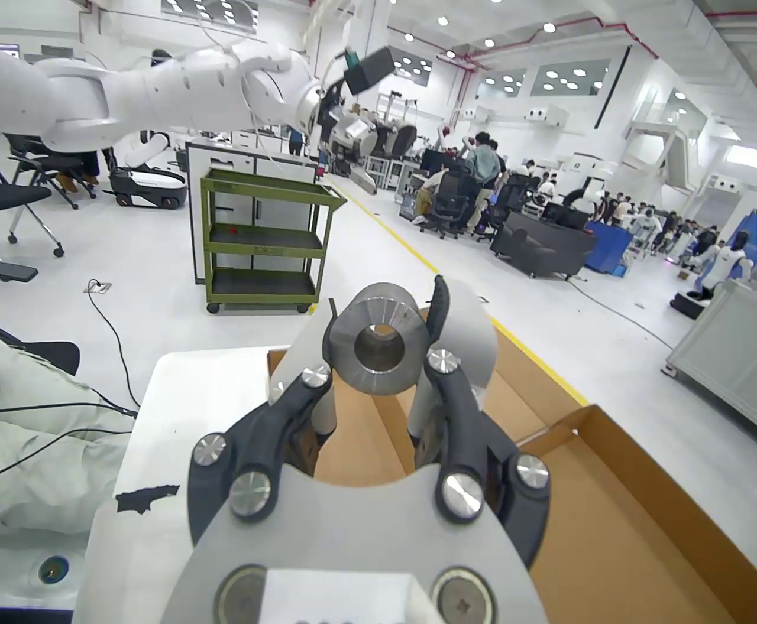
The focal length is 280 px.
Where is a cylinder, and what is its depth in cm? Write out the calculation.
Pixel: (387, 367)
Edges: (347, 383), (416, 304)
Span in pixels = √((416 - 347)² + (383 - 304)²) = 105 px
True span ≈ 4.1 cm
Distance = focal length · true span / span in pixels = 280 · 4.1 / 105 = 10.9 cm
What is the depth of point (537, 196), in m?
3.333
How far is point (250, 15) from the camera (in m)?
4.945
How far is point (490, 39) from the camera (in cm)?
531.3
